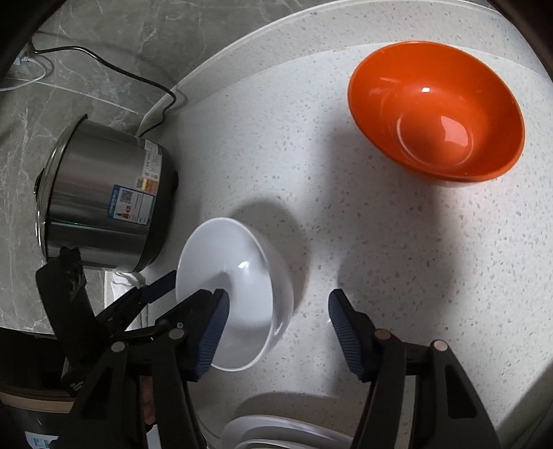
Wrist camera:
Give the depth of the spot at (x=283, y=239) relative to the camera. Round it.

7in.

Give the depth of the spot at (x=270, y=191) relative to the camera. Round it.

7in.

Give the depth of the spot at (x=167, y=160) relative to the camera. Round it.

11in.

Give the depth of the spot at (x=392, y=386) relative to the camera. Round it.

2in.

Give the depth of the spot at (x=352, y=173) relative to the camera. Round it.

6in.

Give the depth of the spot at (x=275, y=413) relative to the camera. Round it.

6in.

